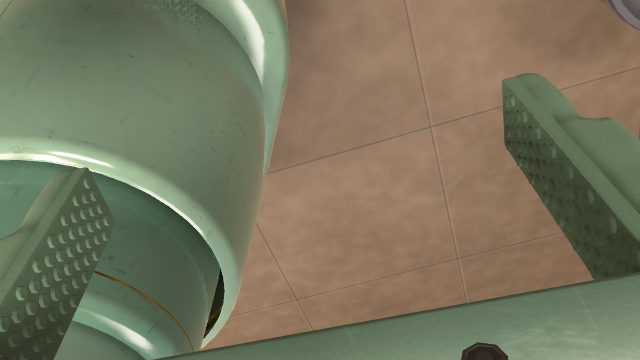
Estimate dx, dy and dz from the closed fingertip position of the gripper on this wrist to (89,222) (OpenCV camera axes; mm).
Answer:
(-54, 18, -7)

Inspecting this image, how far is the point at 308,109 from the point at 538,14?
16.63 inches

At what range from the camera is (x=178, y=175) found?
1.456 feet

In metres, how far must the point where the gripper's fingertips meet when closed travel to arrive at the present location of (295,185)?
0.985

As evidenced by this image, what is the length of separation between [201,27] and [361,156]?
0.565m

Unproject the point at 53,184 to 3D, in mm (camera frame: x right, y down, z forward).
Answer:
(-69, 1, 145)

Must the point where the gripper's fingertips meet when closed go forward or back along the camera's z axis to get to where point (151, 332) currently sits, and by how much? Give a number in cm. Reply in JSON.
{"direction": "forward", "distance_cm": 23.6}

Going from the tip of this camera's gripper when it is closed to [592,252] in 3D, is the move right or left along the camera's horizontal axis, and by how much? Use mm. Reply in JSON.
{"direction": "right", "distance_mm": 56}

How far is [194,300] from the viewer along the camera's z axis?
1.472 ft

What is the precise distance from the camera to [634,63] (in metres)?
1.015

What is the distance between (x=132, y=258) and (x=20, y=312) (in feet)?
0.983

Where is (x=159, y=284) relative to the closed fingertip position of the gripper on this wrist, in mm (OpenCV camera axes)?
(-111, 83, 257)

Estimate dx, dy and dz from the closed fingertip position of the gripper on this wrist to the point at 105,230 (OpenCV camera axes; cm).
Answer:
(-5.2, 2.1, 0.1)

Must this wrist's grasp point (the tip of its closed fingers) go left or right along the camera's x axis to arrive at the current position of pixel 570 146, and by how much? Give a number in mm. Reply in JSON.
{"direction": "right", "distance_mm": 56}

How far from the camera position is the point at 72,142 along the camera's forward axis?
40.5 cm

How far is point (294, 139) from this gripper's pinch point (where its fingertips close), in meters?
0.914

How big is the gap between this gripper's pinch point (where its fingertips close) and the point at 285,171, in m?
0.960

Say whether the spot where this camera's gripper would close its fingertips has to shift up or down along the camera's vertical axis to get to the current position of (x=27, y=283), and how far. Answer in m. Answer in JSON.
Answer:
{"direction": "down", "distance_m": 0.028}

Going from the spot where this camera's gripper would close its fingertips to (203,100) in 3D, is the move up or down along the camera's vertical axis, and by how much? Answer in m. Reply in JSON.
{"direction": "up", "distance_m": 0.066}

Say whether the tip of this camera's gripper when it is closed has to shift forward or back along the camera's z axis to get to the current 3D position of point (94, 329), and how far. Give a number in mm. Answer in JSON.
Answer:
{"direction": "forward", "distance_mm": 228}
